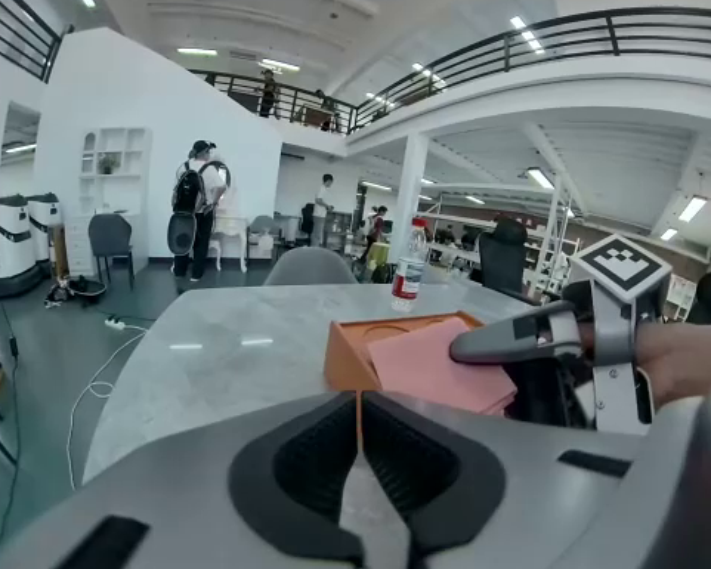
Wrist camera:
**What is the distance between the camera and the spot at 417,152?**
Somewhere near 9.6 ft.

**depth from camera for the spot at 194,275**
Somewhere near 7.8 ft.

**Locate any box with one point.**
349,356

